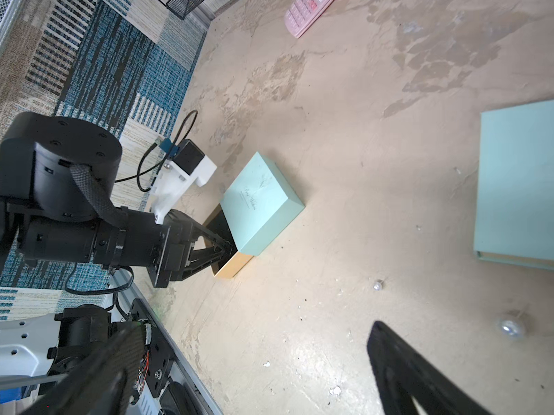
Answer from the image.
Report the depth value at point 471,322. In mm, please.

approximately 183mm

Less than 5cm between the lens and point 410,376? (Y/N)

N

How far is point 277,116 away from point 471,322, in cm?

approximately 31.7cm

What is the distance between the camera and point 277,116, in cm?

approximately 37.2cm

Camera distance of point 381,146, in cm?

approximately 25.7cm

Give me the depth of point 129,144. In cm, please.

approximately 62.5cm

